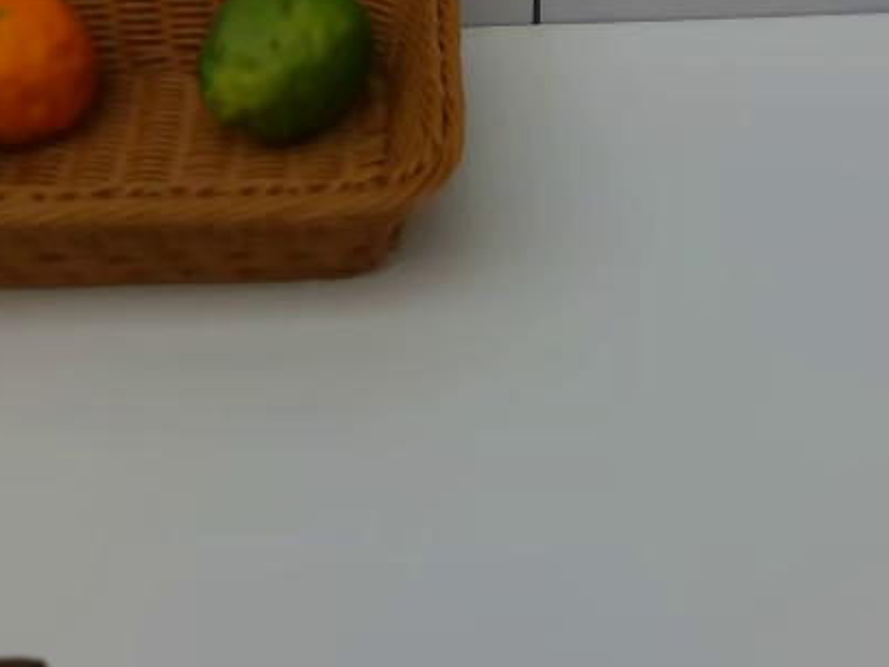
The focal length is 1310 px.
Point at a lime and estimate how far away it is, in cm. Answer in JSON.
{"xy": [288, 49], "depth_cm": 56.0}
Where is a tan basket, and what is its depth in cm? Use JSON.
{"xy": [153, 195], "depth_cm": 49.3}
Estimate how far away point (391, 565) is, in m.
0.452
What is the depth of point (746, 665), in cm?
42.2
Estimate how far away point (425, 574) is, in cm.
44.9
